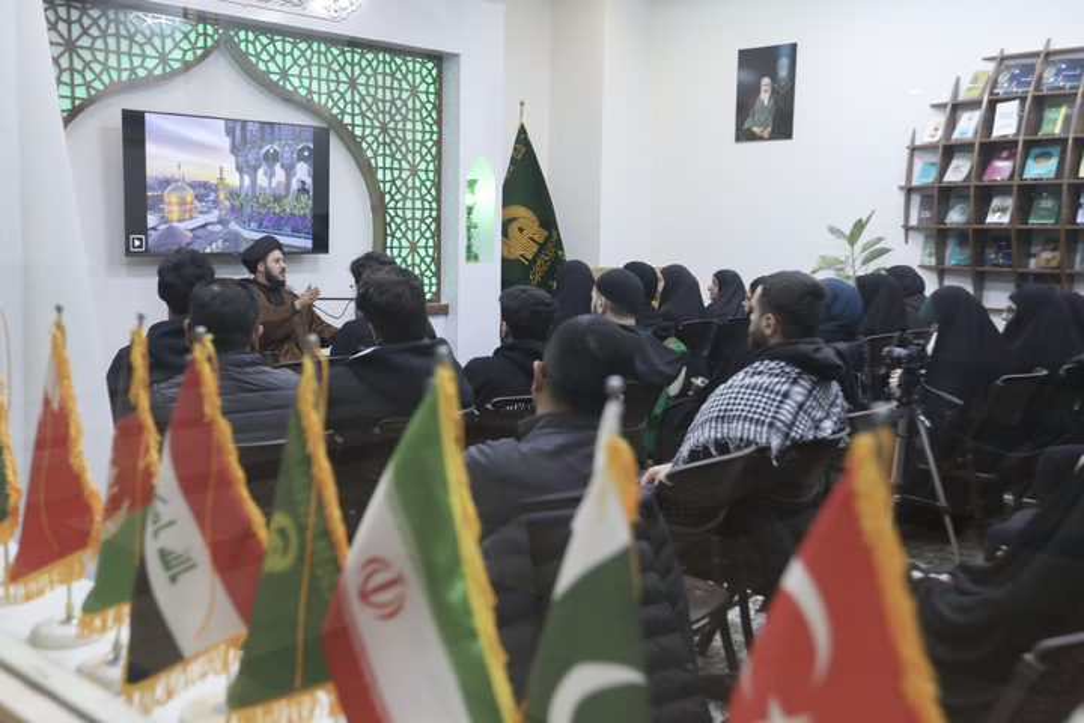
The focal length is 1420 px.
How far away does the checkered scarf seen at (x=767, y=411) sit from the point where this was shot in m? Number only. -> 4.21
